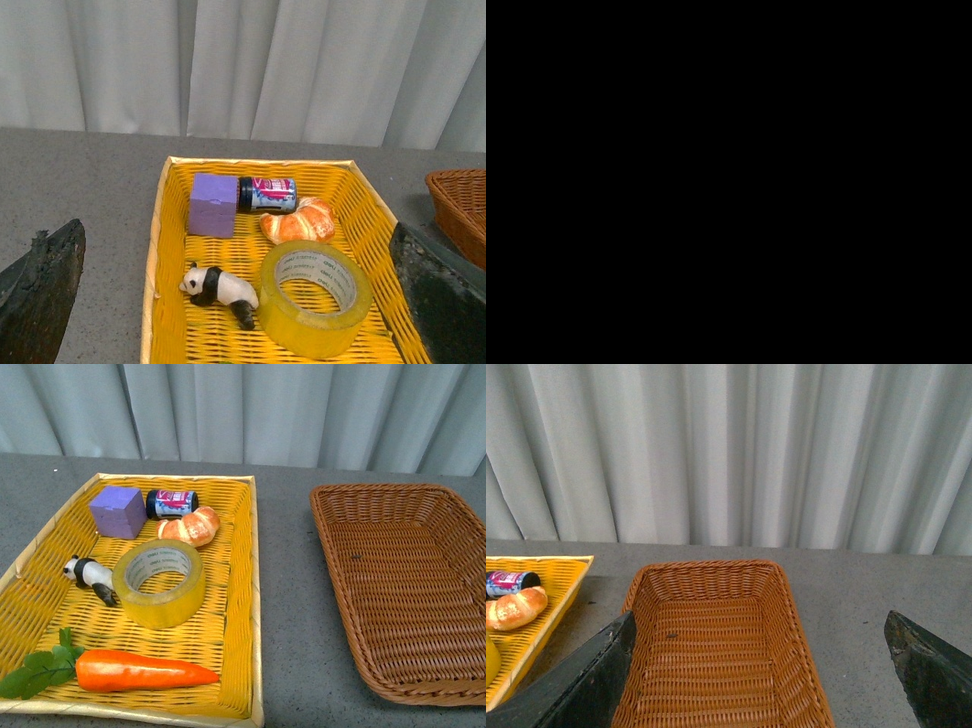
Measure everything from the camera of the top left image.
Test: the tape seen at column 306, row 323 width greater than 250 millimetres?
nope
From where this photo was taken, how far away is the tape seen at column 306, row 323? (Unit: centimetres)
32.7
